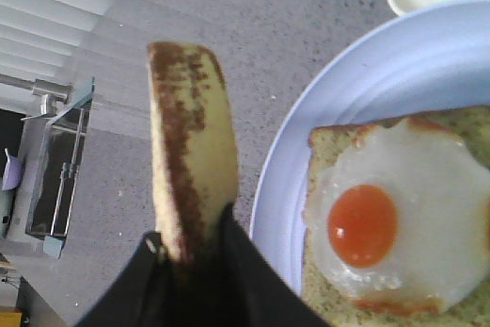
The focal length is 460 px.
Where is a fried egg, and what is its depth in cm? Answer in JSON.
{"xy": [397, 214], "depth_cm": 19.9}
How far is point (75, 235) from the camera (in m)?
0.82
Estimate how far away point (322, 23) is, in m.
0.33
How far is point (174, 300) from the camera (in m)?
0.10
